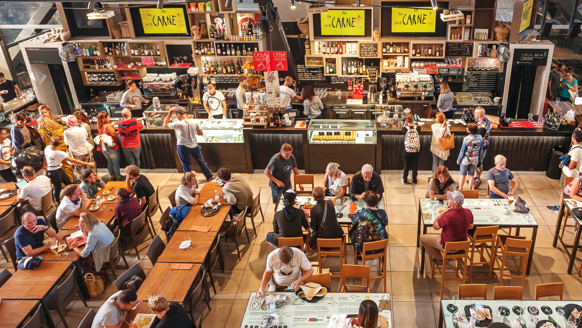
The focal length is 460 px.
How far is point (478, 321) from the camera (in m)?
4.80
